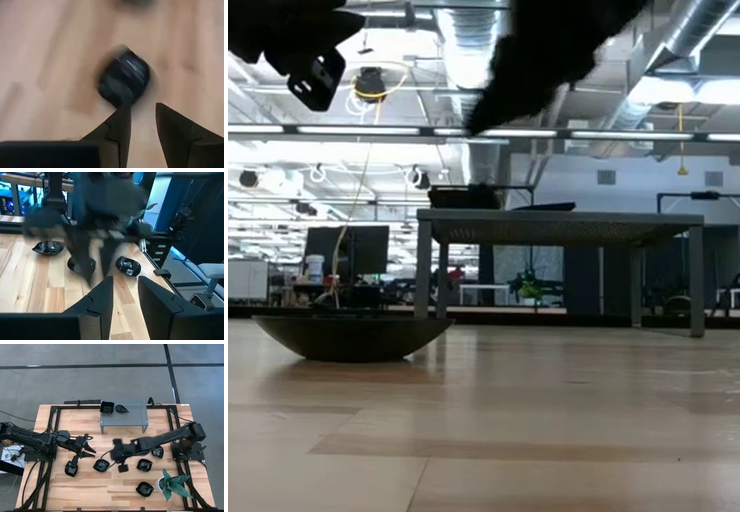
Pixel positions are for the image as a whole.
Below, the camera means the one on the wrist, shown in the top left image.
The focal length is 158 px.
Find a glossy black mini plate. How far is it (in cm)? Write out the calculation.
Position in the image: (124, 83)
Endpoints: (107, 100), (140, 59)
Apparent span = √((140 − 107)² + (100 − 59)²) = 53 px
Actual span ≈ 8.3 cm
Depth = focal length × actual span ÷ apparent span = 158 × 8.3 ÷ 53 = 24.7 cm
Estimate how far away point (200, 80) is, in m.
0.28
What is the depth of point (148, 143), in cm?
23.7
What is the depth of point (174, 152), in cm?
7.4
